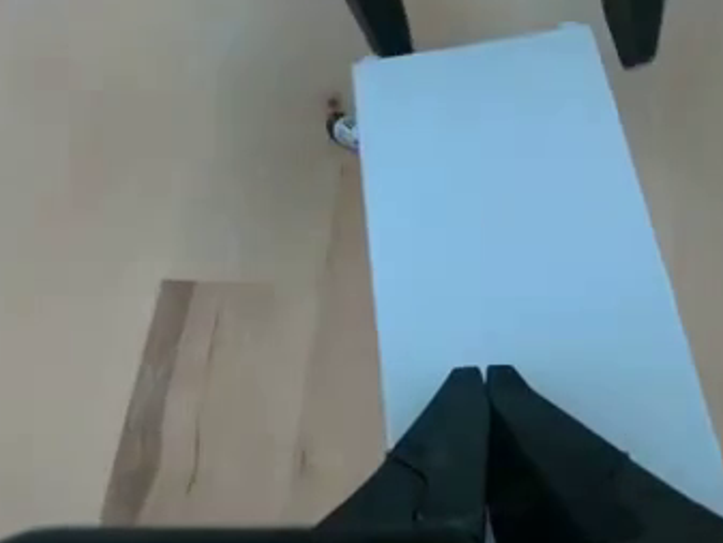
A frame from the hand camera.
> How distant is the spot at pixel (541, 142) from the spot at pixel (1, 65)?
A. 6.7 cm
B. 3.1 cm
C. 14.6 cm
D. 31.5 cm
C
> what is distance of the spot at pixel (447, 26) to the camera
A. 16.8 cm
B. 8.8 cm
A
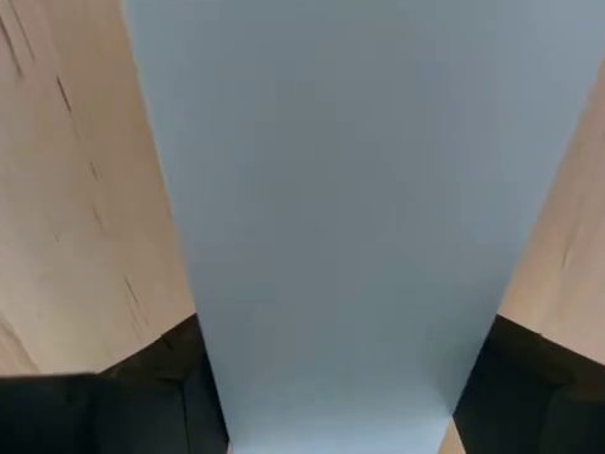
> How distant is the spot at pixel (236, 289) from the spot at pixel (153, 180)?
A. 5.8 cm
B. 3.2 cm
A
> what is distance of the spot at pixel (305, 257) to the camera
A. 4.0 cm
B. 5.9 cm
B
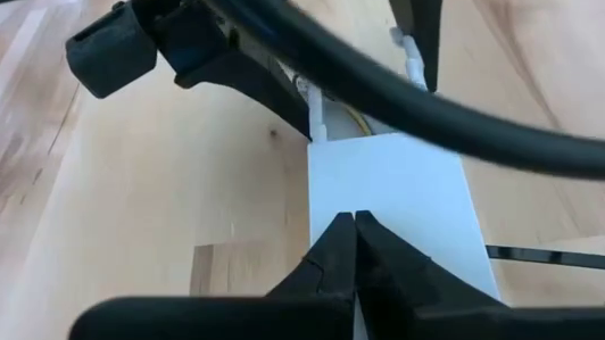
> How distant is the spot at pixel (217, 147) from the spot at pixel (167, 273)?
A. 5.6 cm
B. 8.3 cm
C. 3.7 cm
A
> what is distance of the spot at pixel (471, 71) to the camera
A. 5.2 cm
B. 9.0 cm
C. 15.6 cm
C
